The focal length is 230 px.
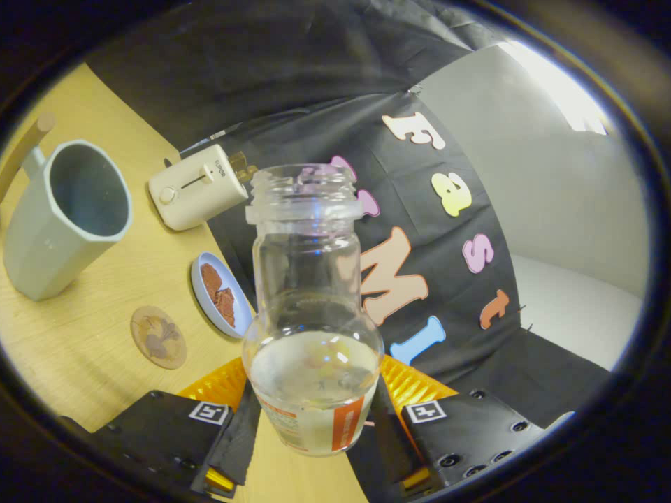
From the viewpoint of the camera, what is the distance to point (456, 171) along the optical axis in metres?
1.158

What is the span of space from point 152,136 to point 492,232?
1.695 metres

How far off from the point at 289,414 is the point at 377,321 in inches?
33.36

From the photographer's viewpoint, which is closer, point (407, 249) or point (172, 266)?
point (172, 266)

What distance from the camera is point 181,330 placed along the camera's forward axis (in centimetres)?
23.4

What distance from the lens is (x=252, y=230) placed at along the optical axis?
0.828m

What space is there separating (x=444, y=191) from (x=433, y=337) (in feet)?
2.782

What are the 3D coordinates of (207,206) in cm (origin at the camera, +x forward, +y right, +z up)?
(37.2, -23.6, 9.9)

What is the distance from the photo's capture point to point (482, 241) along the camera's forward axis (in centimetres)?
112.7

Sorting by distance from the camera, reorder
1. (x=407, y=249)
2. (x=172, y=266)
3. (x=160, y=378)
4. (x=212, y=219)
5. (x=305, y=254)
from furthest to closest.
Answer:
(x=407, y=249) > (x=212, y=219) > (x=172, y=266) > (x=160, y=378) > (x=305, y=254)

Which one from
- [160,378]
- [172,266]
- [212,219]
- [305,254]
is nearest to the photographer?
[305,254]

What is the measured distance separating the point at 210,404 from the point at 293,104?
1.227 m

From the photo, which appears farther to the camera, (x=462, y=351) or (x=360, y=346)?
(x=462, y=351)

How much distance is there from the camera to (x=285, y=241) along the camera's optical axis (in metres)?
0.080

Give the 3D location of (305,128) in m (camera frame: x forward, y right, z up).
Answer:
(0.937, -0.129, 0.669)

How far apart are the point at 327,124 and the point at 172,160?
74.3cm

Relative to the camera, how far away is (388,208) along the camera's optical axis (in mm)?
960

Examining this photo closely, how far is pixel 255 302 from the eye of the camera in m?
0.789

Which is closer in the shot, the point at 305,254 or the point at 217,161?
the point at 305,254

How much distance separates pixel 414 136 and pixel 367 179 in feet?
1.758

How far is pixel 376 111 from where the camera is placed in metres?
1.084

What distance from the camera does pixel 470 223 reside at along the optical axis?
111.6cm

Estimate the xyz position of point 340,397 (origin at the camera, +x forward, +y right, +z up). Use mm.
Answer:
(75, 3, -67)
